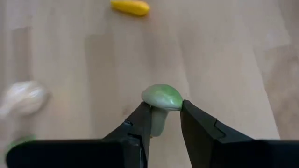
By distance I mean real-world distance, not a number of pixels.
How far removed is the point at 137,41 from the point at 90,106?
0.390 feet

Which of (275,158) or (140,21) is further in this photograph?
(140,21)

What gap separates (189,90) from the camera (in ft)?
0.687

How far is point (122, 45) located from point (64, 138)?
160 mm

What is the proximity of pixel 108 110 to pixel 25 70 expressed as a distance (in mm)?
157

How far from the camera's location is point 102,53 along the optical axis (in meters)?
0.234

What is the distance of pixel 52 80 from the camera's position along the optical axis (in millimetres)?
234

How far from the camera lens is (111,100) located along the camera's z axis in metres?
0.218

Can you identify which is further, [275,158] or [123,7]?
[123,7]

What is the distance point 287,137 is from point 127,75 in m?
0.221

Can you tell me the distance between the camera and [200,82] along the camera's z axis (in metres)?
0.210

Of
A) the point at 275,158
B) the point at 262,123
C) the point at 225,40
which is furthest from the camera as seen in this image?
the point at 225,40

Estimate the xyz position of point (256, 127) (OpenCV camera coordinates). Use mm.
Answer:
(137, 55, 191)

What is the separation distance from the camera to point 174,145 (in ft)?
0.648

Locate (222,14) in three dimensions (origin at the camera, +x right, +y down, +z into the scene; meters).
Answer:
(0.110, -0.105, 0.226)

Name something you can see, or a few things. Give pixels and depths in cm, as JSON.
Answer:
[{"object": "pale stem", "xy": [158, 122], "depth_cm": 11.3}, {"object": "cap", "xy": [169, 99], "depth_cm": 10.3}]

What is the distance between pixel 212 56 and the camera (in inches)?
8.46

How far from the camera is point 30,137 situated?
219 mm
